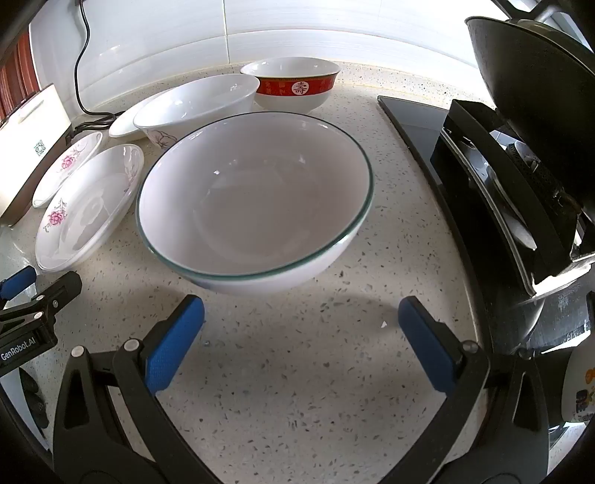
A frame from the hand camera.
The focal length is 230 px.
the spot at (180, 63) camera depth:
27 centimetres
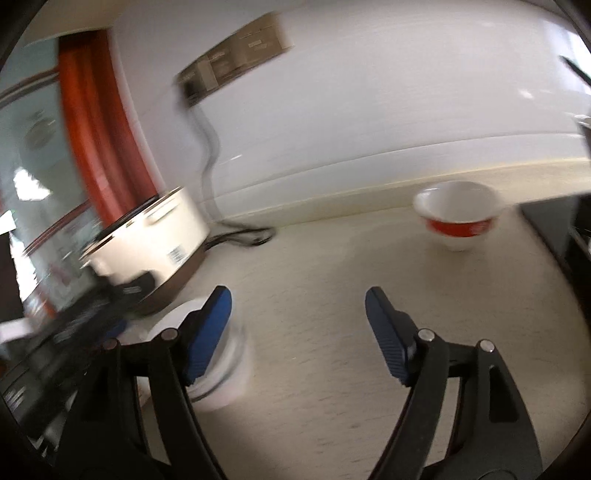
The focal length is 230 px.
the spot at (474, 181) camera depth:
29 centimetres
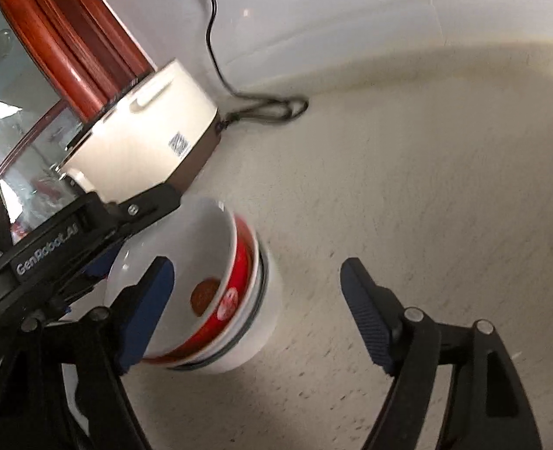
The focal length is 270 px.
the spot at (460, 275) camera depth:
14 centimetres
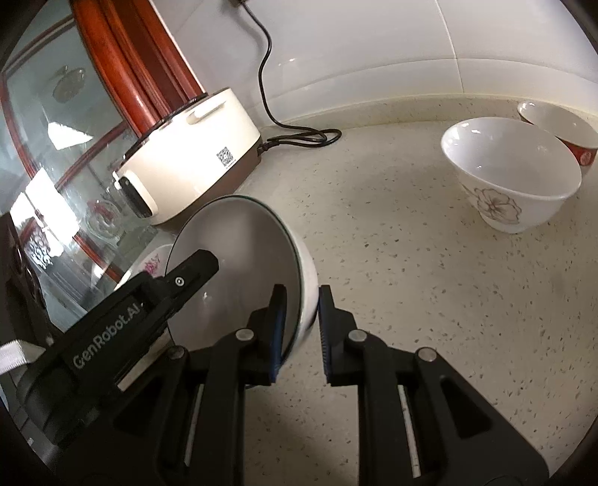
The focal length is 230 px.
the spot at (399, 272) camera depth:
15 centimetres
